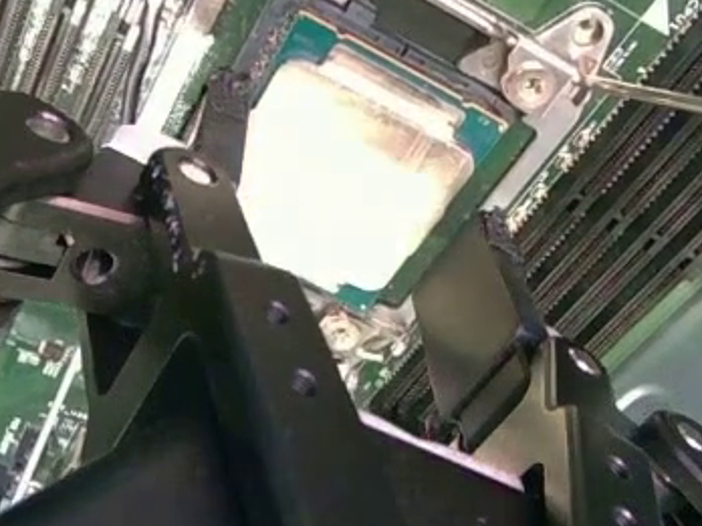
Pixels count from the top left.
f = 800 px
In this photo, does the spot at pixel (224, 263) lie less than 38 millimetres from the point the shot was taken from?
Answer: No
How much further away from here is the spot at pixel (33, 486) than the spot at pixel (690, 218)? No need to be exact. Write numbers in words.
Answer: Forty-nine millimetres
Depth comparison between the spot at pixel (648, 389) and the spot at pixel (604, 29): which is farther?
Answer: The spot at pixel (648, 389)
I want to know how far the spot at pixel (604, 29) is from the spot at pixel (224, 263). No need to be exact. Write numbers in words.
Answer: Ninety-four millimetres
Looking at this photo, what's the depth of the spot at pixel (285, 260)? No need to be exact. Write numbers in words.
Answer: One hundred sixty-one millimetres
